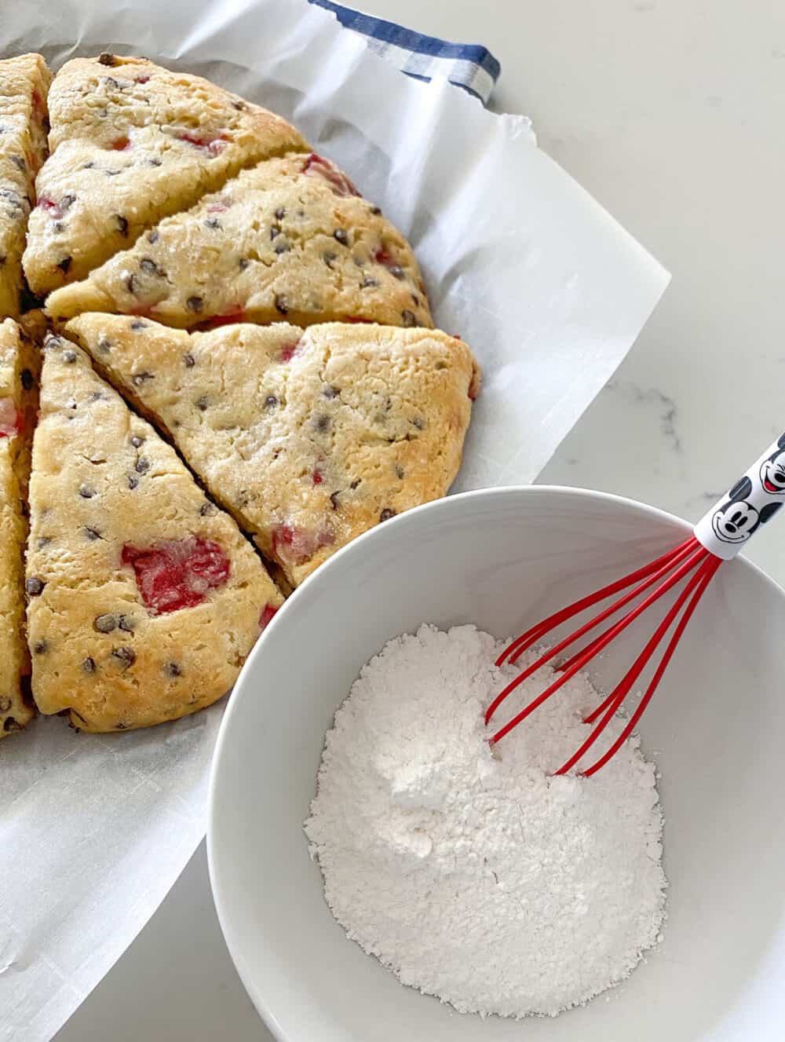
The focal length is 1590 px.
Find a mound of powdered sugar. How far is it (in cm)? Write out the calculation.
Pixel: (483, 835)
Edges: (361, 672), (605, 988)
Size in the image = √((605 - 361)² + (988 - 672)²) = 399 px
True size ≈ 9.5 cm
Distance = focal length · true size / size in the image = 1590 · 9.5 / 399 = 37.9 cm
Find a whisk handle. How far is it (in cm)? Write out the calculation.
Pixel: (746, 504)
Edges: (709, 551), (784, 433)
Size in the image = √((784 - 709)² + (551 - 433)²) = 140 px
True size ≈ 3.2 cm
Distance = focal length · true size / size in the image = 1590 · 3.2 / 140 = 36.3 cm
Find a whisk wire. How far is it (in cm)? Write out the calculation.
Pixel: (639, 667)
Edges: (564, 773), (714, 561)
Size in the image = √((714 - 564)² + (773 - 561)²) = 260 px
True size ≈ 6.4 cm
Distance = focal length · true size / size in the image = 1590 · 6.4 / 260 = 39.1 cm
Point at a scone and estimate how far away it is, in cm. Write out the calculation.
Pixel: (300, 421)
Edges: (66, 330), (459, 455)
Size in the image = √((459 - 66)² + (455 - 330)²) = 412 px
True size ≈ 11.5 cm
Distance = focal length · true size / size in the image = 1590 · 11.5 / 412 = 44.4 cm
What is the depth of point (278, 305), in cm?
45.3
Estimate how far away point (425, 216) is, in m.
0.50
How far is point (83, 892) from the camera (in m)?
0.41
